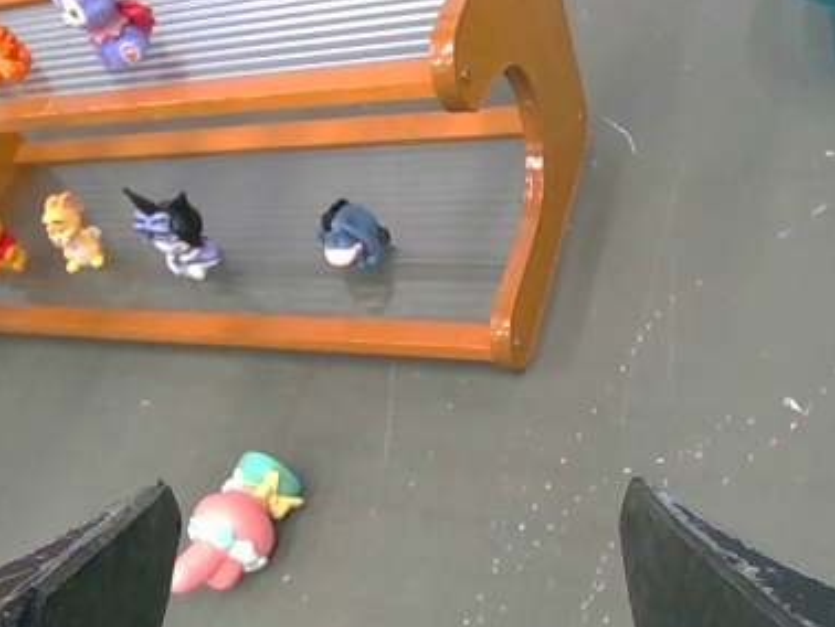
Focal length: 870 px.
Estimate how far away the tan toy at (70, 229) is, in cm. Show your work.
Actual size ≈ 5.5 cm
Endpoints: (51, 195), (92, 268)
Size in the image = √((92 - 51)² + (268 - 195)²) = 84 px
Distance from the camera = focal length × actual size / size in the image = 870 × 5.5 / 84 = 57.0 cm
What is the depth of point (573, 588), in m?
0.382
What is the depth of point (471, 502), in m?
0.422
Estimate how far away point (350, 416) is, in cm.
47.7
